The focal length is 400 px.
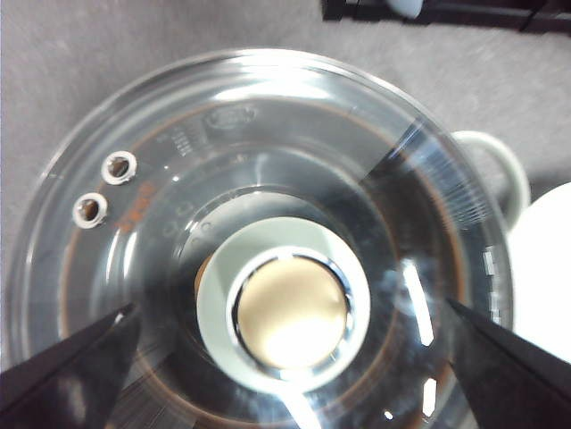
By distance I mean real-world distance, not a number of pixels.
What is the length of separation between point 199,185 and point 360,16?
0.221m

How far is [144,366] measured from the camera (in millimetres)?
106

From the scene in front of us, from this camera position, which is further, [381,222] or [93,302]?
[381,222]

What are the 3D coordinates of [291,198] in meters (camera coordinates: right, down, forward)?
(-0.004, -0.011, 0.298)

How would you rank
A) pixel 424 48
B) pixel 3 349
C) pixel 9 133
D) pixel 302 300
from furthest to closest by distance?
pixel 424 48
pixel 9 133
pixel 3 349
pixel 302 300

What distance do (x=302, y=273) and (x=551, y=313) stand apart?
1.029 feet

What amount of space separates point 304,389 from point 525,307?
0.274 m

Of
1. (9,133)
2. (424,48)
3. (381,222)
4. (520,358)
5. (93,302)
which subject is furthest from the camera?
(424,48)

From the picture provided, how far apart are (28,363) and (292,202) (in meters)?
0.228

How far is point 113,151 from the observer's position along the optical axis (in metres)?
0.191

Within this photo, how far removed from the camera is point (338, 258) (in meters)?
0.161

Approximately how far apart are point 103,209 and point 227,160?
7.9cm

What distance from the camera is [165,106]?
195 millimetres

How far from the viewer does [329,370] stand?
0.161 m

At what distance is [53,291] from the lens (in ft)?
0.641

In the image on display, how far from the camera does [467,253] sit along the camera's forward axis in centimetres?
22.2

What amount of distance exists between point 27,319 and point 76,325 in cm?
2.4

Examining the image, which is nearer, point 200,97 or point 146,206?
point 200,97

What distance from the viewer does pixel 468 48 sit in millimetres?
376

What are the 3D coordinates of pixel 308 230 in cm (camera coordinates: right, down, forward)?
(0.4, 0.6, 15.9)

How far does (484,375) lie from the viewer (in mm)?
89

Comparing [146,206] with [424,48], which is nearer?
[146,206]

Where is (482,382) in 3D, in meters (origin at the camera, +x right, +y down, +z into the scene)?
(0.040, 0.037, 0.089)
